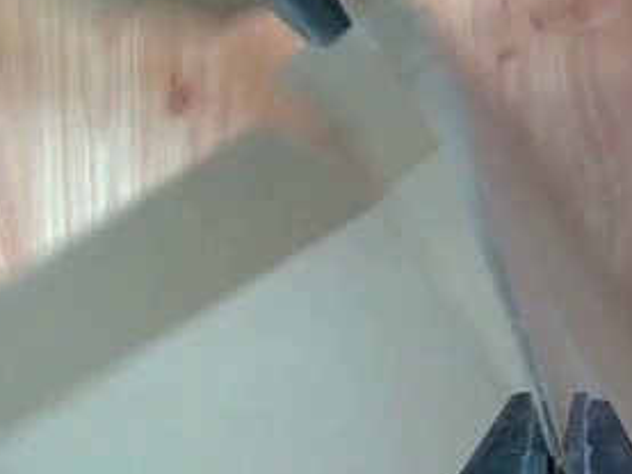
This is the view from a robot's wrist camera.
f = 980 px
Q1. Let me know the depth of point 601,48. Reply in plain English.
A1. In camera coordinates, point 601,48 has a depth of 403 mm.

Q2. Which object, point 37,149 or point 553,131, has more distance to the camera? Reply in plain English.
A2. Of point 37,149 and point 553,131, the more remote from the camera is point 37,149.

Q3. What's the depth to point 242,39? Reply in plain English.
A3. Seen from the camera, point 242,39 lies at a depth of 448 mm.

